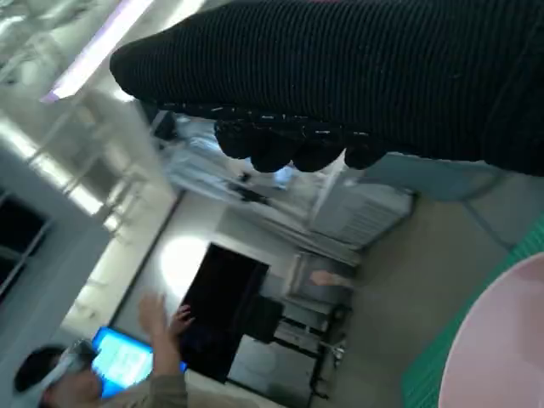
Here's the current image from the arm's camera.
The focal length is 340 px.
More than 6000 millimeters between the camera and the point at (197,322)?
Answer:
Nope
